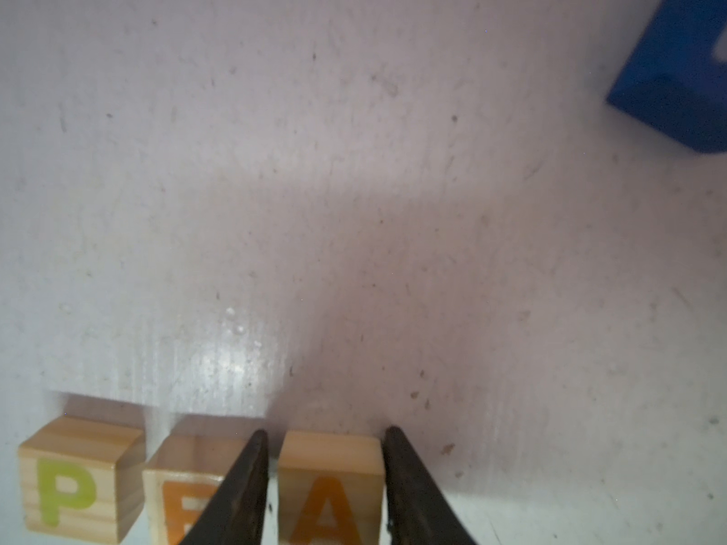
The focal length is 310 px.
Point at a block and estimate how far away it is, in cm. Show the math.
Location: (331, 468)
Edges: (278, 488), (383, 488)
Size in pixels = 383 - 278 = 105 px
Real size ~ 2.8 cm
Depth = focal length * real size / size in pixels = 310 * 2.8 / 105 = 8.3 cm
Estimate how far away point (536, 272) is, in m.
0.09
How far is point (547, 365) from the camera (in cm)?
9.0
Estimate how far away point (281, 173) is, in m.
0.08
